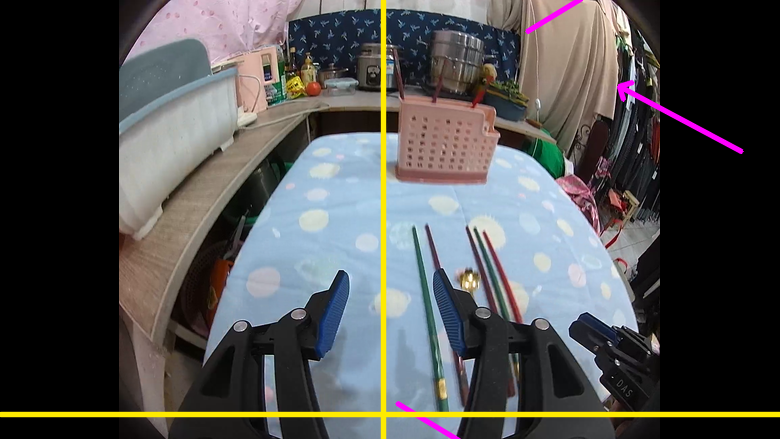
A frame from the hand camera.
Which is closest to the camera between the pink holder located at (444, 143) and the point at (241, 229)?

The pink holder located at (444, 143)

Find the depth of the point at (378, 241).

27.0 centimeters

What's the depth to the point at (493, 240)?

27.6 centimeters

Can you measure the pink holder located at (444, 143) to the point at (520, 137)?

79.9 centimeters

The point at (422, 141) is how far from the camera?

32.8 centimeters

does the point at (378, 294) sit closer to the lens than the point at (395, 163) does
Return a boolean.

True

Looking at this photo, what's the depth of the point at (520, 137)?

82.8 centimeters

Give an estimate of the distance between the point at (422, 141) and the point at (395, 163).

10.6 centimeters

